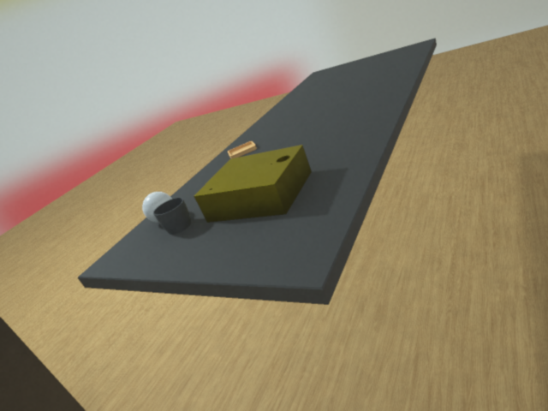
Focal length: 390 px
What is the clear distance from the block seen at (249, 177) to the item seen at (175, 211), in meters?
0.035
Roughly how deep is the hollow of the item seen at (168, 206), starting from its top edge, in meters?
0.049
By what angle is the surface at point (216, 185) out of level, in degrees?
0
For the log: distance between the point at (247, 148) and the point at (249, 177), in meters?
0.387
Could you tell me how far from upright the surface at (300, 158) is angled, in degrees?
0
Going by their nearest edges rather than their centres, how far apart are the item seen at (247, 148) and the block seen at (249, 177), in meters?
0.191
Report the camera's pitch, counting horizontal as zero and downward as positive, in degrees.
26
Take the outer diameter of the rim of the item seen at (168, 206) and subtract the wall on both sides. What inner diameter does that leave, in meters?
0.061
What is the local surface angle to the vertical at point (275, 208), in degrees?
0
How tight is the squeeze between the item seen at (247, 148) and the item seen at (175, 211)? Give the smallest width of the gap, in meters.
0.294
